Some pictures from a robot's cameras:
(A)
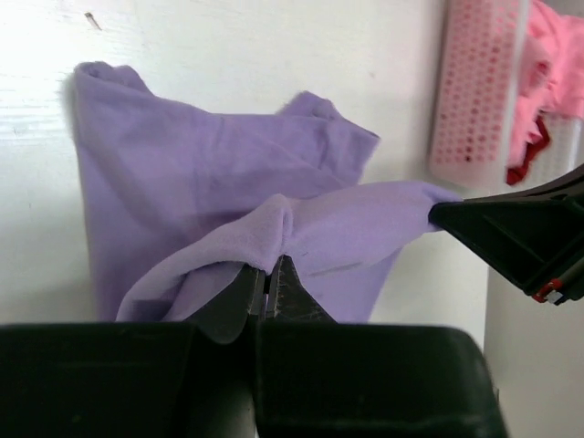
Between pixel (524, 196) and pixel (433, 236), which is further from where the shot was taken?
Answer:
pixel (433, 236)
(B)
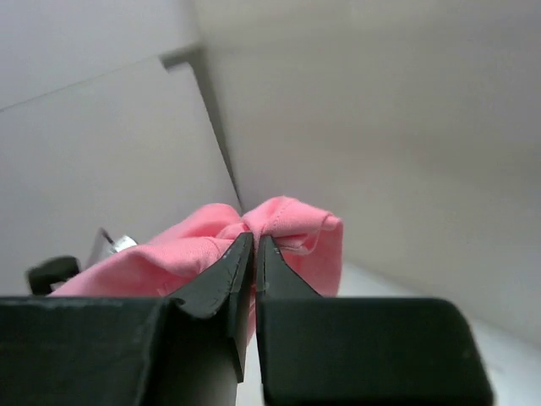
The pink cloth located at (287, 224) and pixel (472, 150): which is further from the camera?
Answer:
pixel (472, 150)
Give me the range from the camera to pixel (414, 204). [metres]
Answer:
0.606 m
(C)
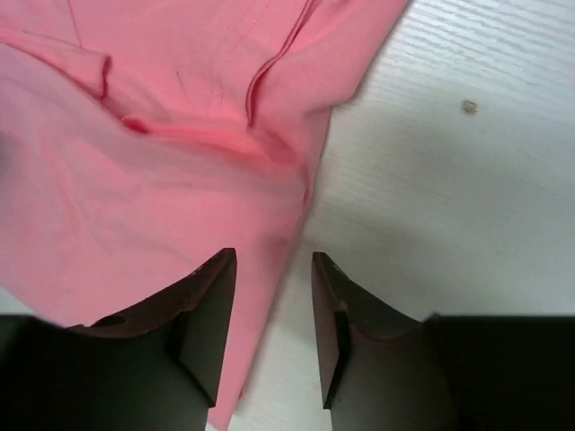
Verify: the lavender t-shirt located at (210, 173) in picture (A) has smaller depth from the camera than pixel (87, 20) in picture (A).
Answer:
no
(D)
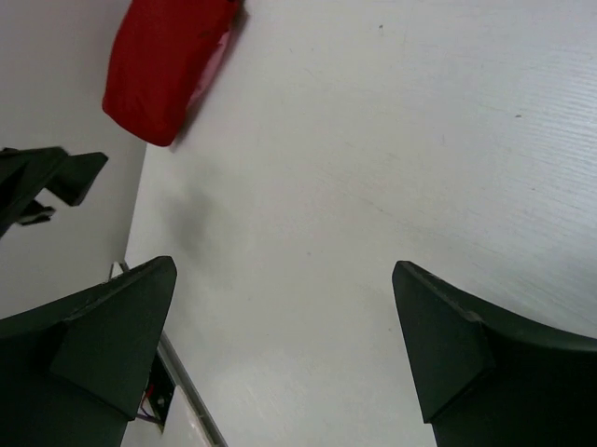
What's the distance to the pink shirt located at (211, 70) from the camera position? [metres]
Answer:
0.533 m
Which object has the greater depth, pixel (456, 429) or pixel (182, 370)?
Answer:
pixel (182, 370)
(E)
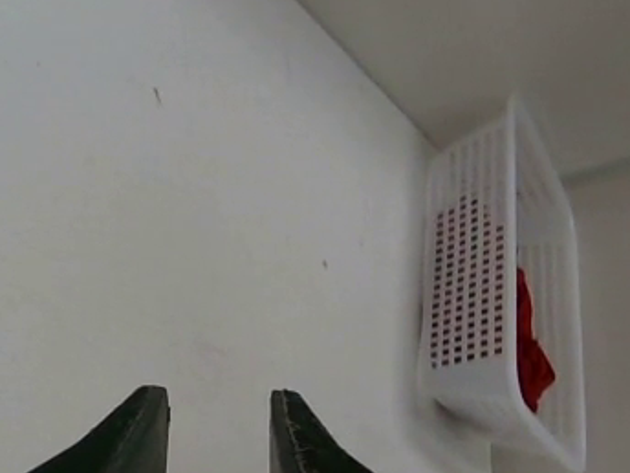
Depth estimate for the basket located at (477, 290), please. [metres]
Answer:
0.687 m
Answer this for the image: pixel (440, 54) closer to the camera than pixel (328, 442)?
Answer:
no
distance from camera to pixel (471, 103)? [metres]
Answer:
0.791 m
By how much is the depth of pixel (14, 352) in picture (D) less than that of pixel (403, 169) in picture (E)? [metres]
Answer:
0.693 m
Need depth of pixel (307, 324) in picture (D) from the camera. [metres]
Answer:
0.386 m
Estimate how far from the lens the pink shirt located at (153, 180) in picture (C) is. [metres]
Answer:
0.218 m
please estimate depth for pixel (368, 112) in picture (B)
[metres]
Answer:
0.580 m
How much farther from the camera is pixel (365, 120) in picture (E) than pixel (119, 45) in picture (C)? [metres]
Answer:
0.499 m
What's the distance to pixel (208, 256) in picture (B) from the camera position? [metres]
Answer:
0.148 m
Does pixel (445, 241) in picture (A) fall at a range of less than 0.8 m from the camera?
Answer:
yes
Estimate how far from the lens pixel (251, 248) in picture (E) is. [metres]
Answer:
0.492 m
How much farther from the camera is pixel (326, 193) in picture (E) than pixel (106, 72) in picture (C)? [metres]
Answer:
0.397 m
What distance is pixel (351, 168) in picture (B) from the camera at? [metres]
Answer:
0.670 m
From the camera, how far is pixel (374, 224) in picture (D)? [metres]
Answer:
0.328 m
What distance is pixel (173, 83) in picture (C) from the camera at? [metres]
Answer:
0.193 m
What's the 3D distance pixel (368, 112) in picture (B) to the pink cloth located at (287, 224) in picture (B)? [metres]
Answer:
0.497 m
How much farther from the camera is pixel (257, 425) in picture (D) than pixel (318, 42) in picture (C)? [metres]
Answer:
0.284 m
